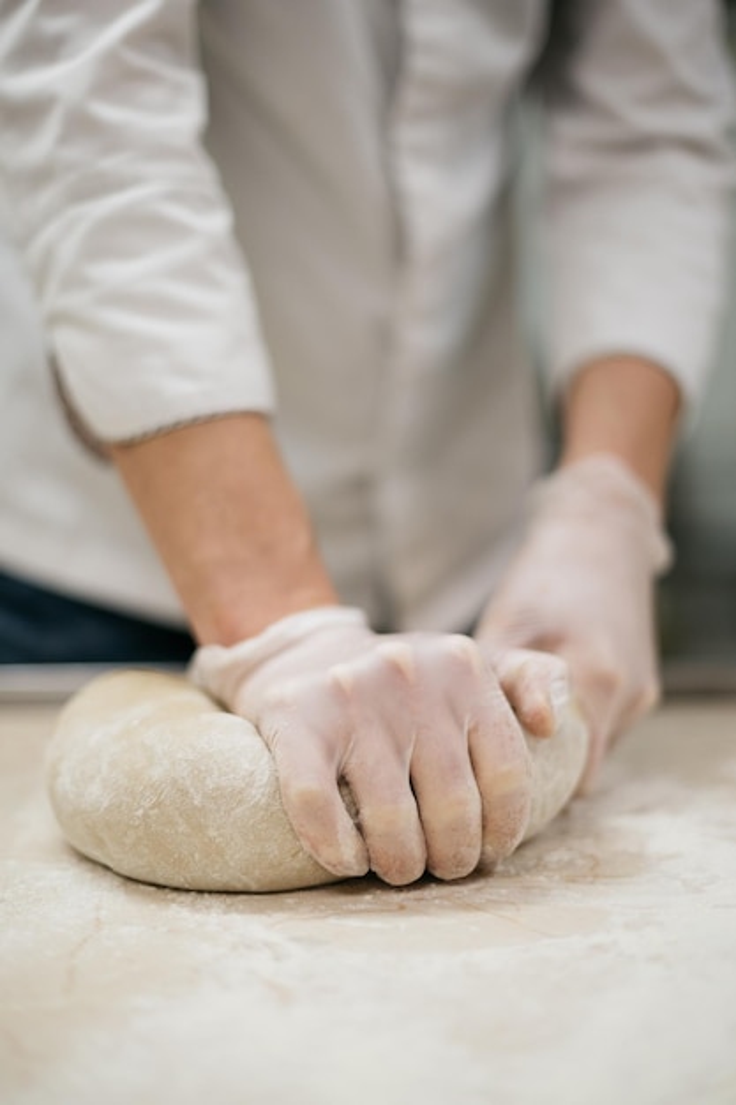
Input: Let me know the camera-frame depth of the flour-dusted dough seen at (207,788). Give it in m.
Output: 1.039 m.
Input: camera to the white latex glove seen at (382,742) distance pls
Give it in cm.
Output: 102.2 cm.
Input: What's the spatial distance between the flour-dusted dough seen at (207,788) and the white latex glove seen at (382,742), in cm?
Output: 10.3 cm.
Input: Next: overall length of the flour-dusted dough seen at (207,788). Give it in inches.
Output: 11.6 in.
